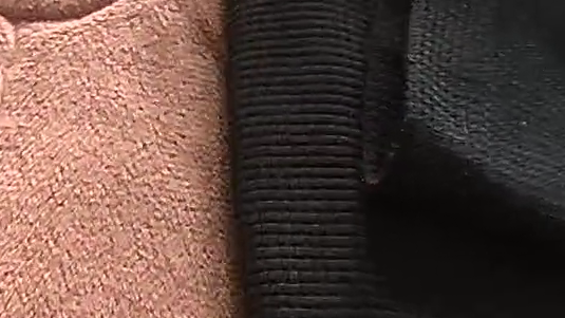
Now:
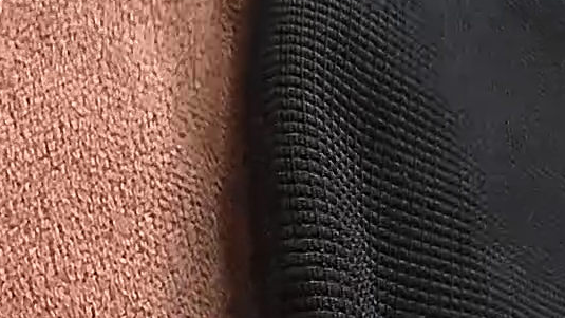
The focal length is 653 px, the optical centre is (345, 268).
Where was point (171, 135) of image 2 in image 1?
[161, 157]
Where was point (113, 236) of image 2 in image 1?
[114, 250]
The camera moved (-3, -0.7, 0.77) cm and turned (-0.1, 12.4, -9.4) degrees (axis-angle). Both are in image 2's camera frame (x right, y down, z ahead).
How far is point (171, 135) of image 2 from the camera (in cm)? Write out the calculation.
In image 1: (161, 157)
Lens distortion: too large to triangulate
Estimated depth ≈ 11.2 cm
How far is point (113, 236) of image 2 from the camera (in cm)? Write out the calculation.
In image 1: (114, 250)
Lens distortion: too large to triangulate
Estimated depth ≈ 9.9 cm
